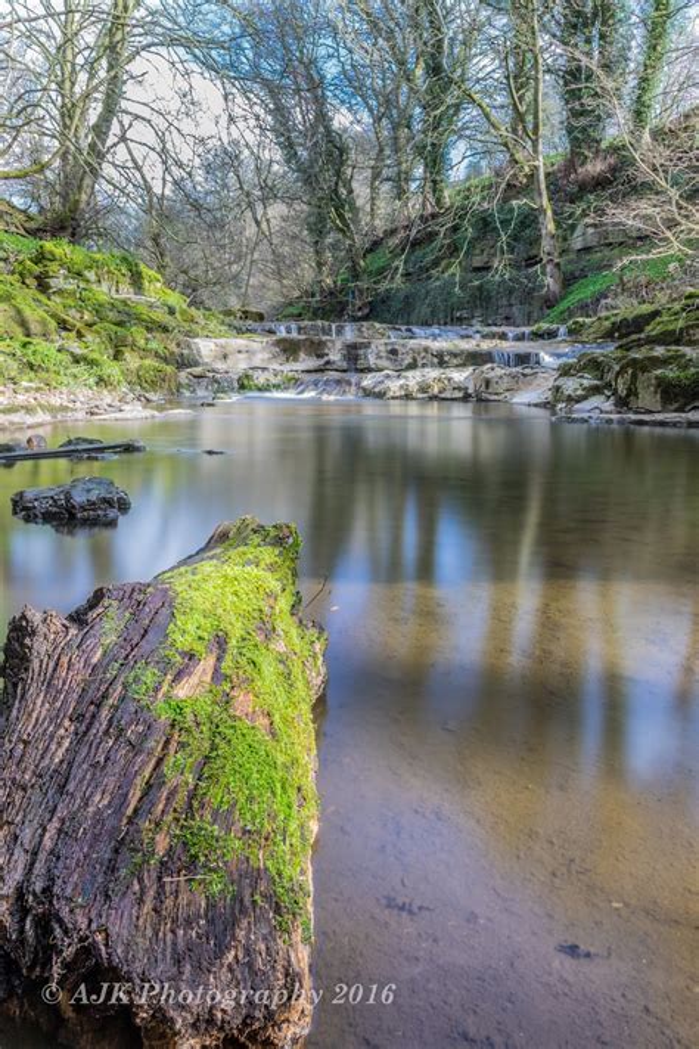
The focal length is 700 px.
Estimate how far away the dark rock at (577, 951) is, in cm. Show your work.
Edge pixels: (558, 944), (591, 959)
True size ≈ 5.5 cm
Size in the image = sqrt((591 - 558)^2 + (959 - 944)^2) = 36 px
Distance from the camera = focal length * true size / size in the image = 700 * 5.5 / 36 = 106.9 cm
